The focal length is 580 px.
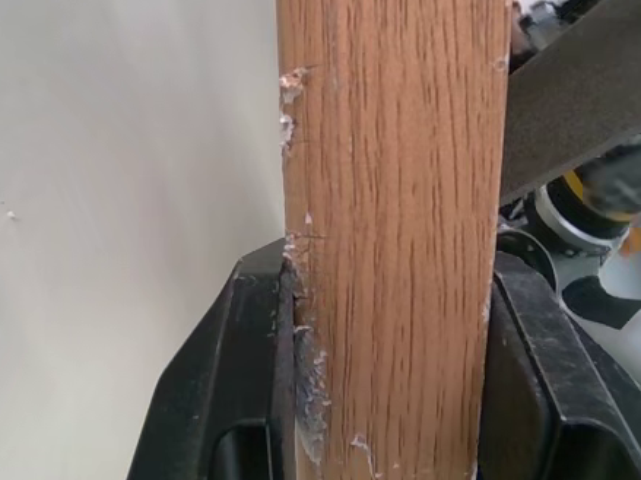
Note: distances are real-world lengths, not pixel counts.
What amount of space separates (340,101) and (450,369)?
0.038 meters

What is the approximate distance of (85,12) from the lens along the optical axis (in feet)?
0.597

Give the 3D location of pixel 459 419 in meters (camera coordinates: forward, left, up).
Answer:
(0.079, -0.019, -0.025)

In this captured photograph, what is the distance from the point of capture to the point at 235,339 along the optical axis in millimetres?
71

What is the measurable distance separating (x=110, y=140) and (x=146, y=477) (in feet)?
0.484

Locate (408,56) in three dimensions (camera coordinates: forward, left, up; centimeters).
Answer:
(6.7, -1.0, 2.2)

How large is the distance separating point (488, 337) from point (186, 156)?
0.579 feet

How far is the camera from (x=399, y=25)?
0.067 m

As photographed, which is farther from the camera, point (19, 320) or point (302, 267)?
point (19, 320)

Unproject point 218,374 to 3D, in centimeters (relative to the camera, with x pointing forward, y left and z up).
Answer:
(6.6, 1.2, -1.5)

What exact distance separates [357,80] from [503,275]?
1.38 inches

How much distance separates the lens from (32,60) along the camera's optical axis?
0.515 feet

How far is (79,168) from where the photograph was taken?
0.170m

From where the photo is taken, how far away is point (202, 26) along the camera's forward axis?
0.845 ft

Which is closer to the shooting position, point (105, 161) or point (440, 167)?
point (440, 167)

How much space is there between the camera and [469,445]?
0.080 metres

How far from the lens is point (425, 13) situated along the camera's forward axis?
6.6 centimetres

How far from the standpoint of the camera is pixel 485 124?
6.9 cm

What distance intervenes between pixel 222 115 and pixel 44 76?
11.0 cm
